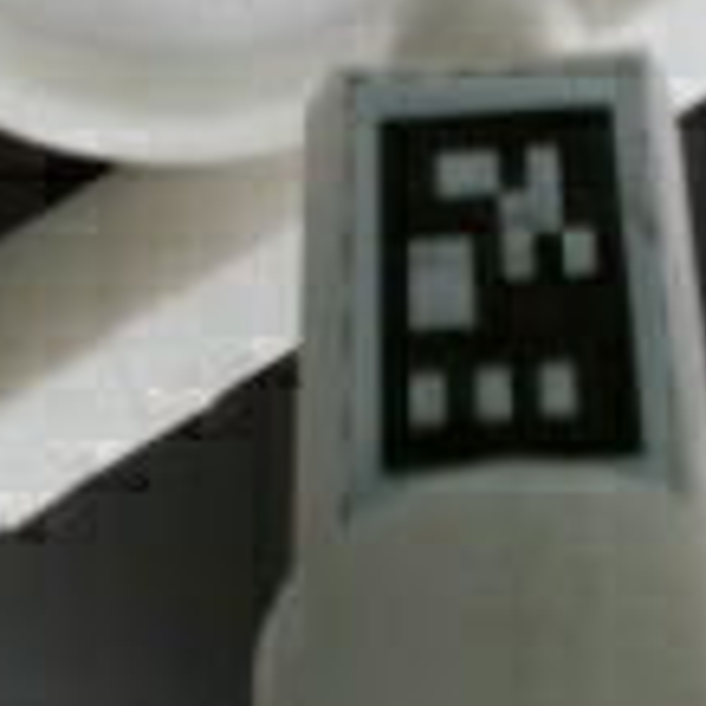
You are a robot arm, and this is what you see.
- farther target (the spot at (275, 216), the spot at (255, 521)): The spot at (255, 521)
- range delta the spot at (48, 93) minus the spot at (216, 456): -7.7 cm
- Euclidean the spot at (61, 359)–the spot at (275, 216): 4.9 cm
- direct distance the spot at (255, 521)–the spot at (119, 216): 8.5 cm
